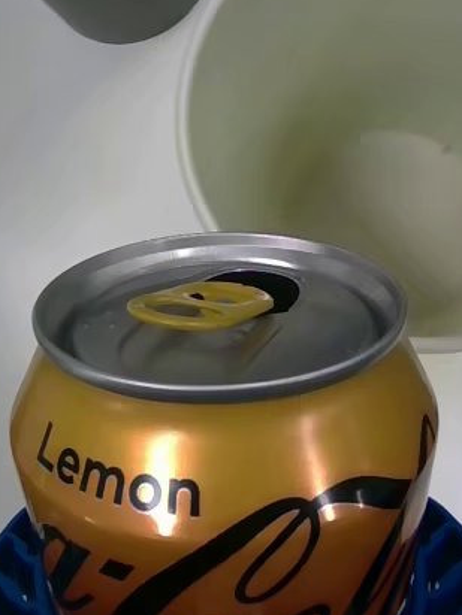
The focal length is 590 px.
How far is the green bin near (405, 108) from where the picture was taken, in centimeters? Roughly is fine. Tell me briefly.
Roughly 40 centimetres.

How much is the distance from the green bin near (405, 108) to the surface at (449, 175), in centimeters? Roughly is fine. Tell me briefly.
Just about 6 centimetres.

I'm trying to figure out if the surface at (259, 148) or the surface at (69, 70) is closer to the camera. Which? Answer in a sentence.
The surface at (259, 148) is the nearer one.

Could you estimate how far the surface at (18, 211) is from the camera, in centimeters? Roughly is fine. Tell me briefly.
Around 54 centimetres.

